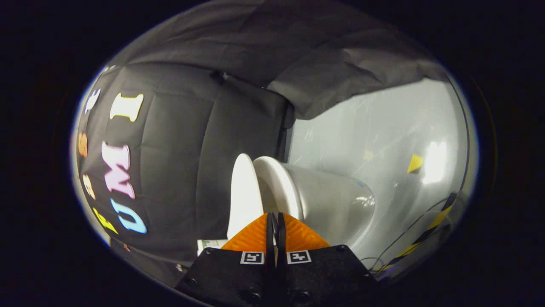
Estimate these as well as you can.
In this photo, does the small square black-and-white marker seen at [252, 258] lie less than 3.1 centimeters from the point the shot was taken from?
No.
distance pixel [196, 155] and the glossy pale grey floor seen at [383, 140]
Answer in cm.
79.0
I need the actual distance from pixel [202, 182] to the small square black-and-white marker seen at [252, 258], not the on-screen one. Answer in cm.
70.8
